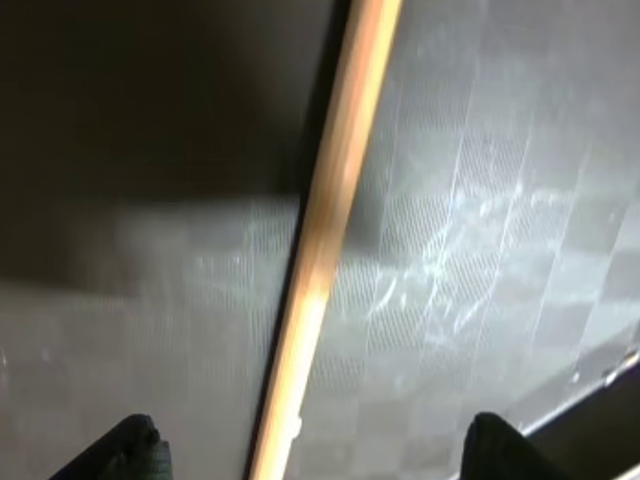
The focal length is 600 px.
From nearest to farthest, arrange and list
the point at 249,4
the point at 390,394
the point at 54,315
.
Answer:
the point at 249,4 → the point at 54,315 → the point at 390,394

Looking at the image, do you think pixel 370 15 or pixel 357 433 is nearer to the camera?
pixel 370 15

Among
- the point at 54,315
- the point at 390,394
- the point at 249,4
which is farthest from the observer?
the point at 390,394

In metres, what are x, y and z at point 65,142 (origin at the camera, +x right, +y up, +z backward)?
(-0.042, 0.016, -0.098)

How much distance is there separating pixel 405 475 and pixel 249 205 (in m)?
0.08

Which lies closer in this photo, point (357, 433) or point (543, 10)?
point (543, 10)

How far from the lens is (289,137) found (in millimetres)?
103

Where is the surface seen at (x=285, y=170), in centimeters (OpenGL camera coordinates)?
(-0.6, 1.2, -10.5)

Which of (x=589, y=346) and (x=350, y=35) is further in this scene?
(x=589, y=346)

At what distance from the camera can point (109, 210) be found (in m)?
0.10

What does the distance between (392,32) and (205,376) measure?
77mm

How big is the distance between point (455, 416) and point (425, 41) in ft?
0.28

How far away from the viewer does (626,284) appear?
0.13 m

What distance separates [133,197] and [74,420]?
5.5cm

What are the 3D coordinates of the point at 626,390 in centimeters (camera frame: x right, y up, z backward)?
(7.2, -3.5, -14.1)

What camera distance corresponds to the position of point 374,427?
5.47 inches

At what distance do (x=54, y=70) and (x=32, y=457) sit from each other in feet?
0.28

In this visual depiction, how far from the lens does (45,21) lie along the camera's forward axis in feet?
0.29

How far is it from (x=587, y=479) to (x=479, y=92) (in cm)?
9.5

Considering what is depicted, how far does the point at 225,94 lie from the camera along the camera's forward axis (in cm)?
9.8

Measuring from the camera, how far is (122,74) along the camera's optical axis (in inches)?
3.70

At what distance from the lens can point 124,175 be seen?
0.10m

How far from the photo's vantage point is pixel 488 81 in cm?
10.3
